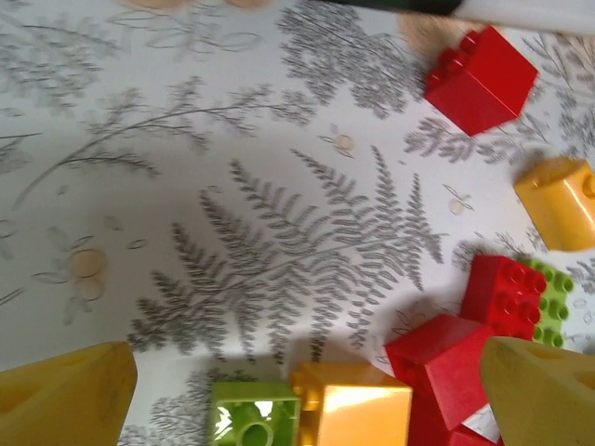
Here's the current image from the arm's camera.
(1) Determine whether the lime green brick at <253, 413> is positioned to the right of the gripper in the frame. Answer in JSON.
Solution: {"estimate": false}
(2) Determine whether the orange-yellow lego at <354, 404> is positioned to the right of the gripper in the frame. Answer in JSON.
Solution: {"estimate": true}
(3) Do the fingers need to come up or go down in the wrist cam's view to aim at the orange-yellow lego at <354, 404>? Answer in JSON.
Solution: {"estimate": "down"}
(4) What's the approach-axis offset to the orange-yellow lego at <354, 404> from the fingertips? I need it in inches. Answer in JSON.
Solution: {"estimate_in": 1.0}
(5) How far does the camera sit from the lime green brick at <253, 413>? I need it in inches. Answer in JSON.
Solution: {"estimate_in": 5.4}
